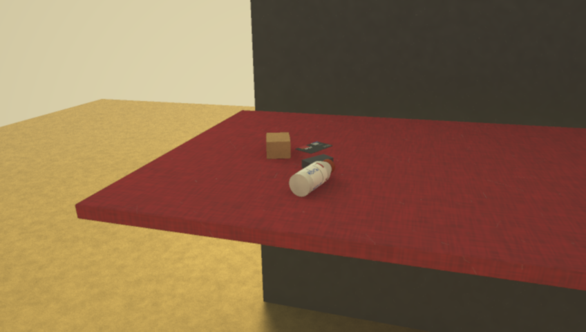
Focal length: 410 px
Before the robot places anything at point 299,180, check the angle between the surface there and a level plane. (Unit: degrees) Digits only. 90
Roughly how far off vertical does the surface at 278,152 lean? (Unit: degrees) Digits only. 0
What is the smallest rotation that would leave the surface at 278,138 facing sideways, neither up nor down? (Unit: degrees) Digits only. 89
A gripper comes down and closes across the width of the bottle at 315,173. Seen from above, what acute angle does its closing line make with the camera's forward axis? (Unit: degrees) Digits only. 58
